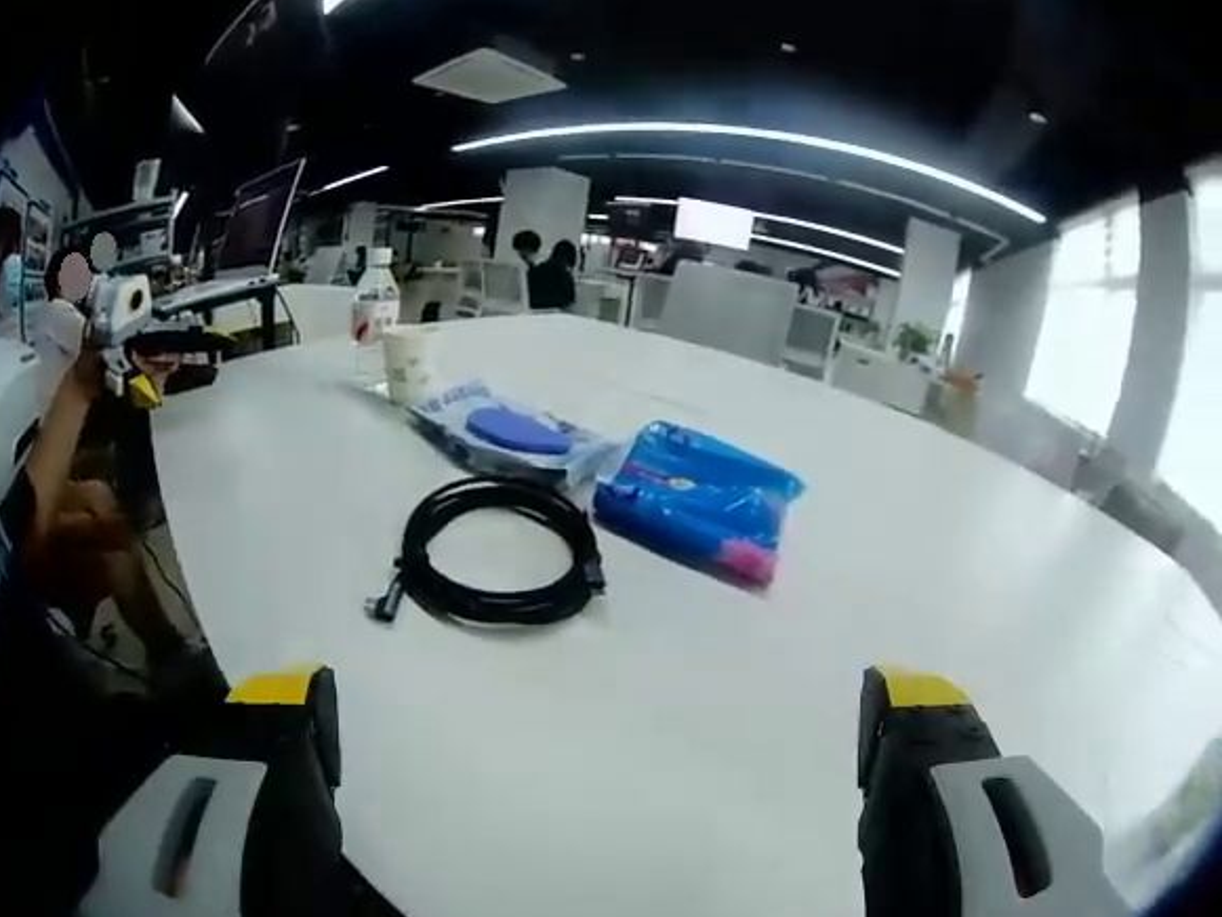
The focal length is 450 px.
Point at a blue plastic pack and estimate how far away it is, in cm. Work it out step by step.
Position in the image: (686, 495)
Endpoints: (616, 469), (782, 531)
Span in the image = sqrt((782 - 616)**2 + (531 - 469)**2) = 177 px
True span ~ 12.3 cm
Depth = focal length * true span / span in the image = 450 * 12.3 / 177 = 31.3 cm
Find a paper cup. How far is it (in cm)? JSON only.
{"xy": [406, 343], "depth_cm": 43.0}
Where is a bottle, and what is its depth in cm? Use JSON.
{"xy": [377, 291], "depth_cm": 44.9}
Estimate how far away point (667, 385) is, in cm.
67.9
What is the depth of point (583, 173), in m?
4.422
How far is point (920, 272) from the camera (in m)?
3.971
